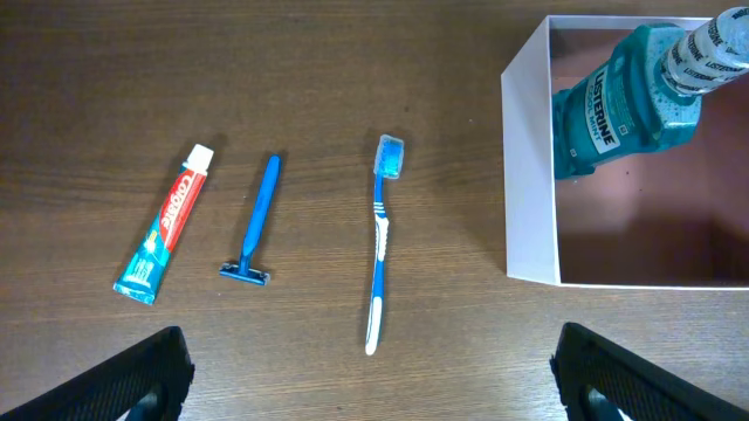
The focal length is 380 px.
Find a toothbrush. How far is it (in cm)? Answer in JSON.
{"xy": [389, 161], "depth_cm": 33.2}
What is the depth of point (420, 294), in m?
0.335
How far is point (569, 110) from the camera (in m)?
0.287
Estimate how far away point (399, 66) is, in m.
0.359
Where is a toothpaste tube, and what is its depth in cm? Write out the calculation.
Location: (138, 282)
Endpoints: (131, 297), (206, 147)
Apparent span = √((206 − 131)² + (297 − 147)²) = 168 px
Physical span ≈ 14.2 cm
Distance = focal length × physical span / apparent span = 380 × 14.2 / 168 = 32.1 cm
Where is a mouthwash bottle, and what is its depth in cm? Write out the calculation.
Location: (627, 112)
Endpoints: (633, 33), (669, 148)
Apparent span = √((669 − 633)² + (148 − 33)²) = 121 px
Physical span ≈ 7.4 cm
Distance = focal length × physical span / apparent span = 380 × 7.4 / 121 = 23.2 cm
